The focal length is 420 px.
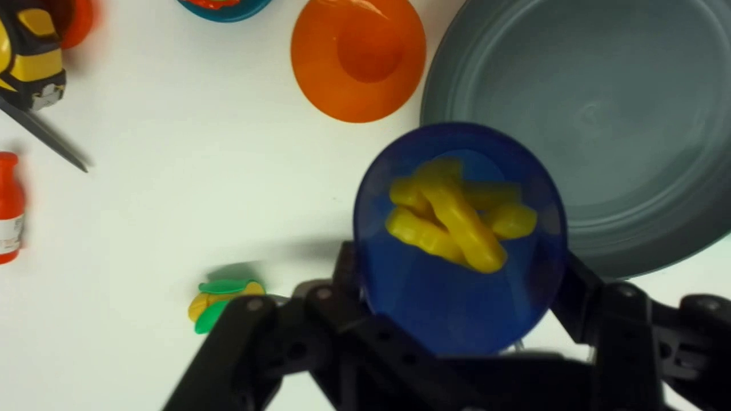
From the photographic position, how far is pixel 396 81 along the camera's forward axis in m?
0.288

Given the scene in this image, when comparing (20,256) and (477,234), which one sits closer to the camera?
(477,234)

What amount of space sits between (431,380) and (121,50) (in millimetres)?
356

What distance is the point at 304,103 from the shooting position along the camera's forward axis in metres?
0.330

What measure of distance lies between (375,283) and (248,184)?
0.789ft

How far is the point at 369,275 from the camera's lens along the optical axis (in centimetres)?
15.2

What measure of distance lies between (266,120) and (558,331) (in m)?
0.323

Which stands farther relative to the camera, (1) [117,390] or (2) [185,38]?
(1) [117,390]

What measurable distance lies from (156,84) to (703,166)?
423 mm

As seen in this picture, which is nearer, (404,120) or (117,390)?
(404,120)

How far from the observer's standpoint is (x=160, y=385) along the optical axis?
474 millimetres

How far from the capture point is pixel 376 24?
0.293 m

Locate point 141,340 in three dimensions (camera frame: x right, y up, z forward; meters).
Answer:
(-0.242, -0.144, 0.449)

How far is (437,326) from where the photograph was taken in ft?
0.498

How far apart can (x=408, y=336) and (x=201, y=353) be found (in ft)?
0.153

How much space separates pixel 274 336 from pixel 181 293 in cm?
35.3

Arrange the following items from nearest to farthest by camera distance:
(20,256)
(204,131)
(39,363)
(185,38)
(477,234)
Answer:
(477,234), (185,38), (204,131), (20,256), (39,363)

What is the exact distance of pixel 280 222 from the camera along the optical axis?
1.230ft

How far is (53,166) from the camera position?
0.373 meters

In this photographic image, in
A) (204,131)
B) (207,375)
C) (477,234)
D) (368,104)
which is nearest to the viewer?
(207,375)

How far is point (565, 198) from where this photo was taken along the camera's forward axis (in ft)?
1.098

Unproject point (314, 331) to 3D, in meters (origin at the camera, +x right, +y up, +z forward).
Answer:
(-0.014, -0.034, 0.115)

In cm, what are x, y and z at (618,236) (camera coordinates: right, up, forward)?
(20.0, -2.4, 33.4)
